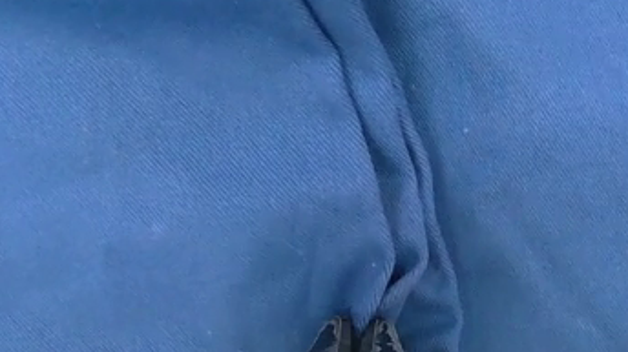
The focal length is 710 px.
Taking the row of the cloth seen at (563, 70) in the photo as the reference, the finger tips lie below it.
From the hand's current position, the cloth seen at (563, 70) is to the right.
